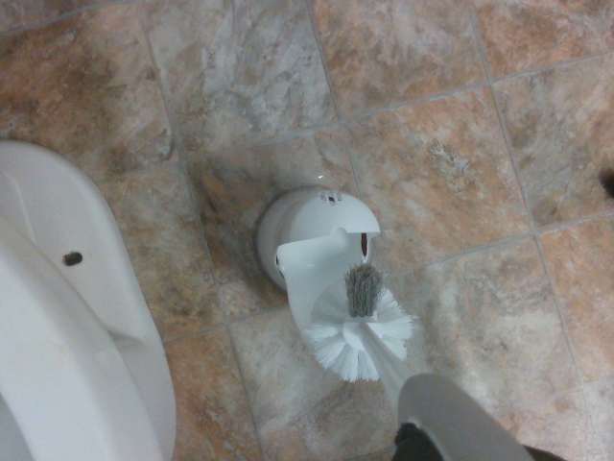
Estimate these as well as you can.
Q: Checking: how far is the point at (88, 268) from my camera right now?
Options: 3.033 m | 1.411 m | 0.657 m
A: 0.657 m
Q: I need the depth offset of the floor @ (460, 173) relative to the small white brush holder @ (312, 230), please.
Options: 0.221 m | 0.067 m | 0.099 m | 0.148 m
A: 0.221 m
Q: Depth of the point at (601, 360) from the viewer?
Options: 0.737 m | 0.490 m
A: 0.737 m
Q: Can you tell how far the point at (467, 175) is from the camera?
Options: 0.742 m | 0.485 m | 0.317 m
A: 0.742 m
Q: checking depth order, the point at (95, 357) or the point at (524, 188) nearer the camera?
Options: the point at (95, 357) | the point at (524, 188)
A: the point at (95, 357)
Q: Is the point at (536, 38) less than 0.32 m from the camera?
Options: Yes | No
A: No
